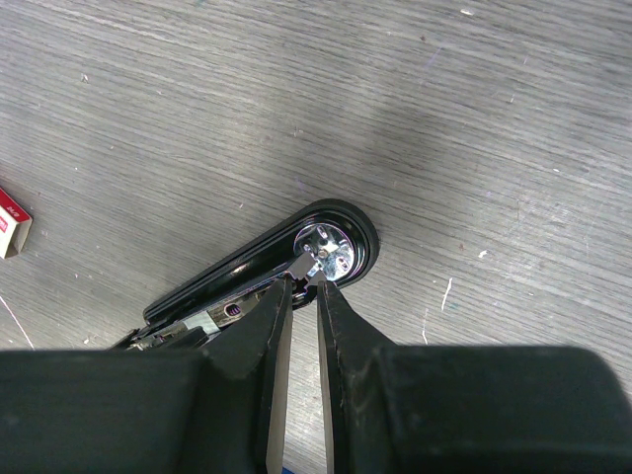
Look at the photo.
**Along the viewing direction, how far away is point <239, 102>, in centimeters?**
17.2 cm.

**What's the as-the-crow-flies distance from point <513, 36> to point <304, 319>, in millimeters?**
154 mm.

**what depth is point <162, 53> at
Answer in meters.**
0.176 m.

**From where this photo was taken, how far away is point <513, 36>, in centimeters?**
13.0 cm.

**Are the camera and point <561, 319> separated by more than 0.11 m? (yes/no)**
Yes.

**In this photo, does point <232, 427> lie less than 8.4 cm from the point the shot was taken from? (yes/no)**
Yes.

